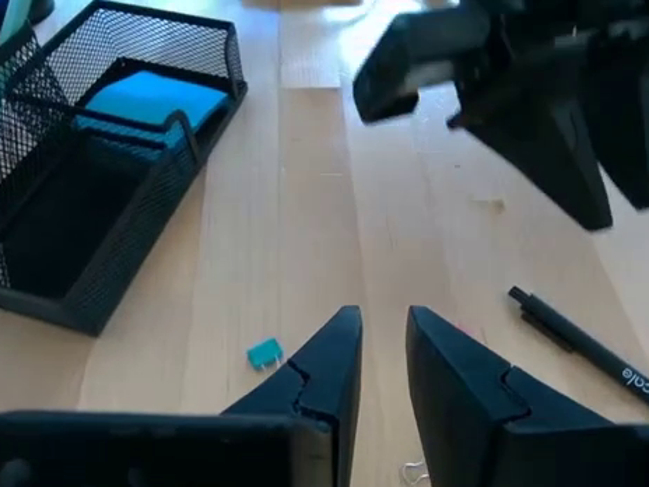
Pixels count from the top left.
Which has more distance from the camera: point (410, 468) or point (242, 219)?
Point (242, 219).

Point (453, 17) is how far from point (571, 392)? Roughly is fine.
About 181 millimeters.

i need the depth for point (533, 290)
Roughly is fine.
About 251 millimeters.

